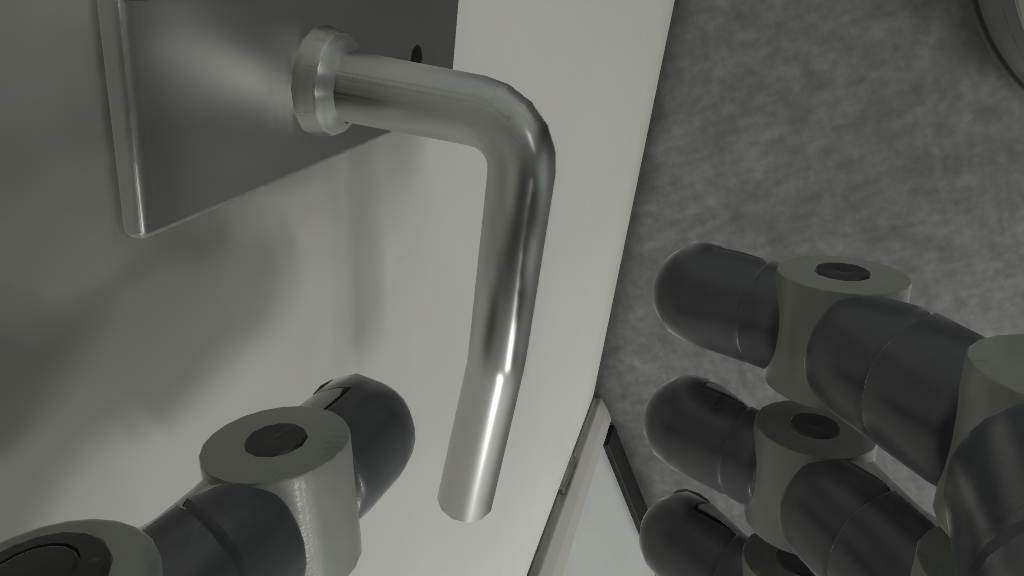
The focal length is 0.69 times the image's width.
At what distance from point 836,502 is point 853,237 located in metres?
1.127

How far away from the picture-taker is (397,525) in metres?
0.333

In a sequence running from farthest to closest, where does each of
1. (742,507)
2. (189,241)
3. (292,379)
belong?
1. (742,507)
2. (292,379)
3. (189,241)

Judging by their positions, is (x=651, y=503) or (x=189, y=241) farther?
(x=651, y=503)

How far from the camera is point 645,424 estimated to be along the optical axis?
0.506ft

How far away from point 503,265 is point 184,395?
76mm

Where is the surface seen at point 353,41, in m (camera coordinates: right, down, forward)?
(-0.038, -0.058, 0.169)

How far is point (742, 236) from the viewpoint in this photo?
46.28 inches

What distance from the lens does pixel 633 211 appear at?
47.77 inches

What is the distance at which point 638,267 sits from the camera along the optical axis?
124.9 cm

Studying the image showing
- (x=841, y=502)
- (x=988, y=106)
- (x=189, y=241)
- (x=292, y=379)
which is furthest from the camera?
(x=988, y=106)

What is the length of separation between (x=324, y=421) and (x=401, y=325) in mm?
144

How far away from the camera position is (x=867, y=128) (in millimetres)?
1060

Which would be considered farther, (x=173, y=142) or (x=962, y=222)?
(x=962, y=222)

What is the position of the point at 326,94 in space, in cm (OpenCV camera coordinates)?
(-4.2, -4.4, 16.1)

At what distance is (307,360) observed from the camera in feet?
0.682

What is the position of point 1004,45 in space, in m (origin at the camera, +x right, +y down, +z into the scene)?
(0.597, -0.294, 0.863)

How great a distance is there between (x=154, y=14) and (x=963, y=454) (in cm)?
13.2

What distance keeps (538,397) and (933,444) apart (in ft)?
1.928

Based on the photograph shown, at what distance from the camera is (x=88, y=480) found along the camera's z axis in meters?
0.134

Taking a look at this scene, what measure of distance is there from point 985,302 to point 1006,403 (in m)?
1.228

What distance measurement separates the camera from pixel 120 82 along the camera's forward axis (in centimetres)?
11.5

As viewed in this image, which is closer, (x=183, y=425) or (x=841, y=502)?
(x=841, y=502)
